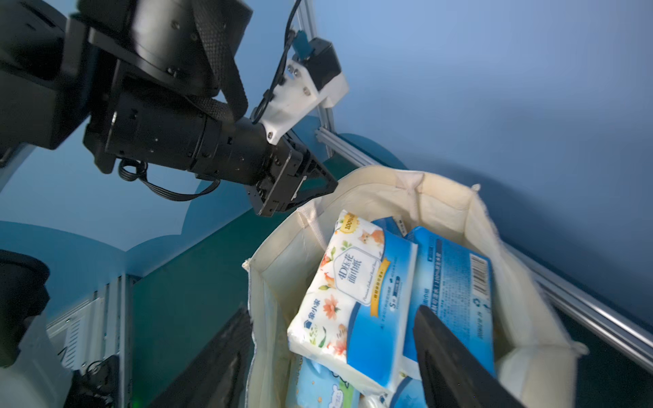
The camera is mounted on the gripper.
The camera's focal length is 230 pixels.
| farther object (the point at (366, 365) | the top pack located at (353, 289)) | top pack located at (353, 289) |
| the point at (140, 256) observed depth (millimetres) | 650 |
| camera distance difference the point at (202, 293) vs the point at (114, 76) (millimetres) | 462 |
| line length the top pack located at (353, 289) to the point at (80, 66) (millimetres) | 225 |
